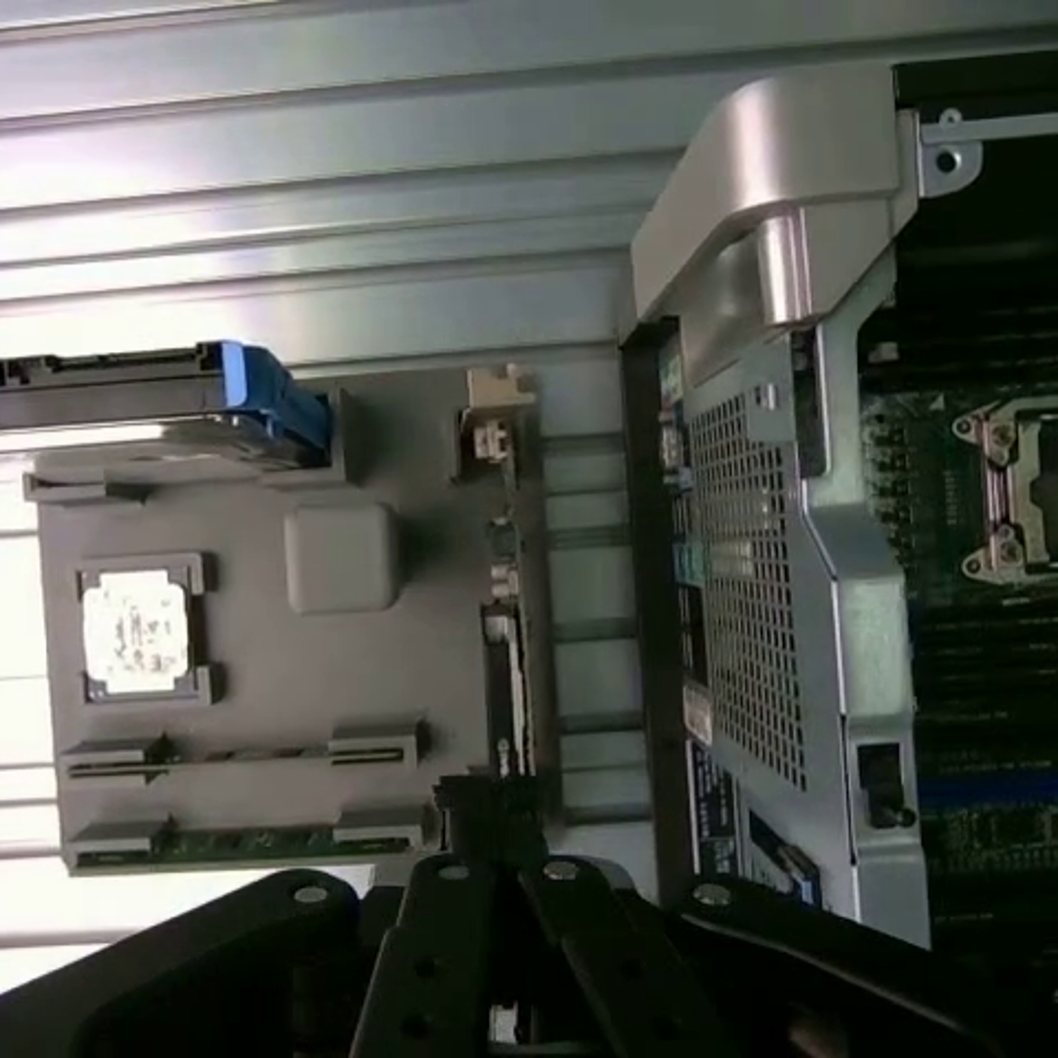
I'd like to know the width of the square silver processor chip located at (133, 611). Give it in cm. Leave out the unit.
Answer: 4.4
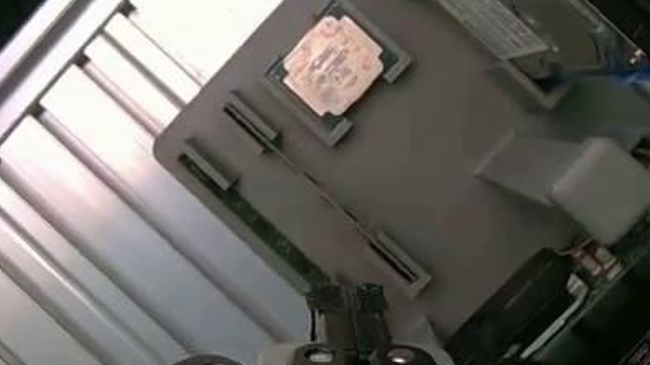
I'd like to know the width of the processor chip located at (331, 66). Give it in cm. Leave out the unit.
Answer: 5.0
